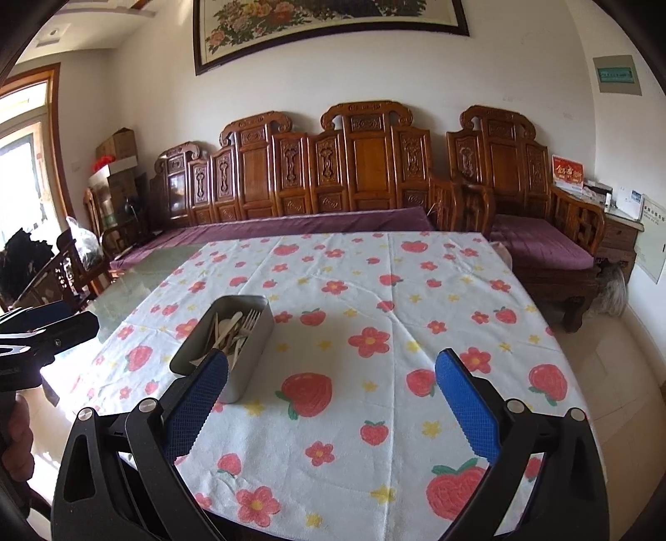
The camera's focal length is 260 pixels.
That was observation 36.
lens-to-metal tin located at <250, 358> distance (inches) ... 15
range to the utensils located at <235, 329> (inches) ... 18
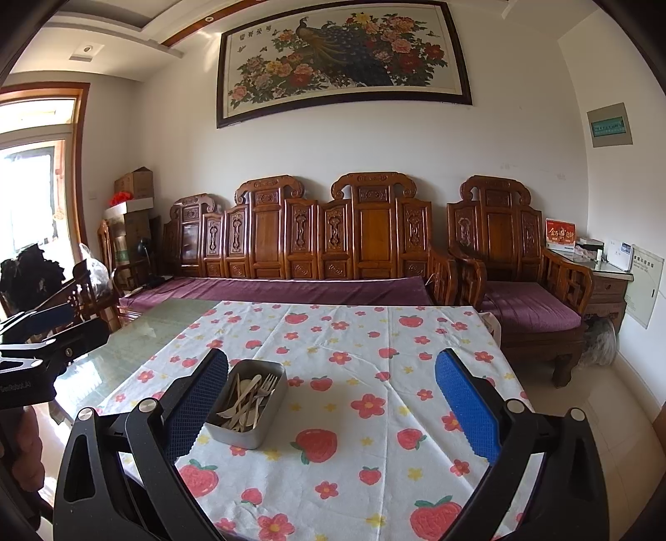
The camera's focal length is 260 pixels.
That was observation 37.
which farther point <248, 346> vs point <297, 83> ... point <297, 83>
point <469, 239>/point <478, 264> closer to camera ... point <478, 264>
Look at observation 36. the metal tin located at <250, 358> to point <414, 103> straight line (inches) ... 60
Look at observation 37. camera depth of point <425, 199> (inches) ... 58
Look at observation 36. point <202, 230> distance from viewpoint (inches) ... 60
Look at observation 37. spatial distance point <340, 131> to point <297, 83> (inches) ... 20
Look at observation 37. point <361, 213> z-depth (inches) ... 60
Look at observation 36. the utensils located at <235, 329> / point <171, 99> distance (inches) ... 80
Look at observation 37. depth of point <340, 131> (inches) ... 57
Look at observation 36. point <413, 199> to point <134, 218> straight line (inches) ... 79
